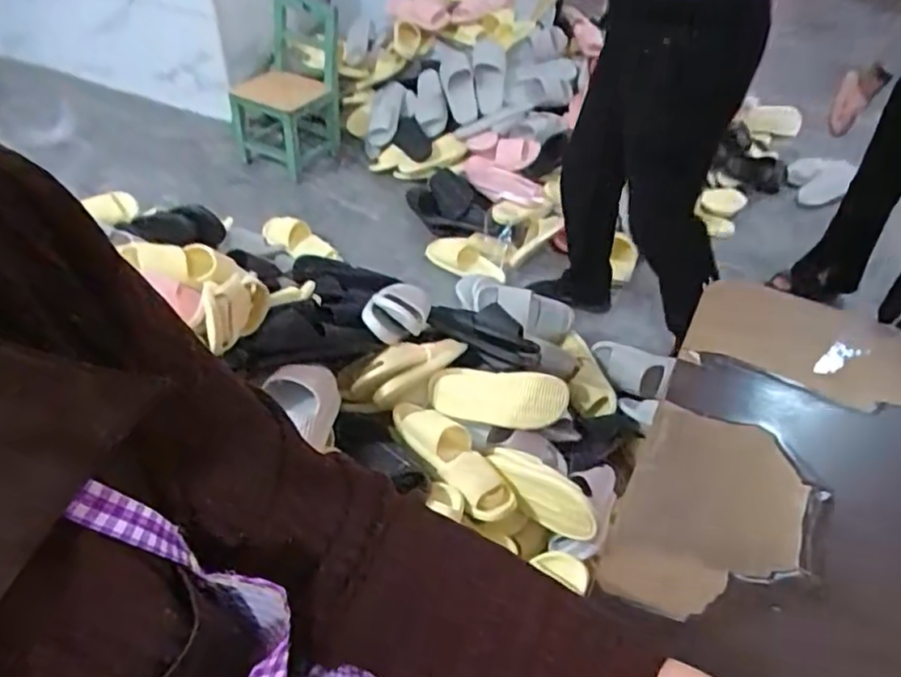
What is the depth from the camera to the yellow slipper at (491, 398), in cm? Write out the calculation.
Opposite edges: (429, 396), (569, 403)
Real span across the view: about 27.3 cm
Span in the image = sqrt((569 - 429)^2 + (403 - 396)^2) = 140 px
Focal length: about 650 px
Distance = focal length * real span / span in the image = 650 * 27.3 / 140 = 126.8 cm
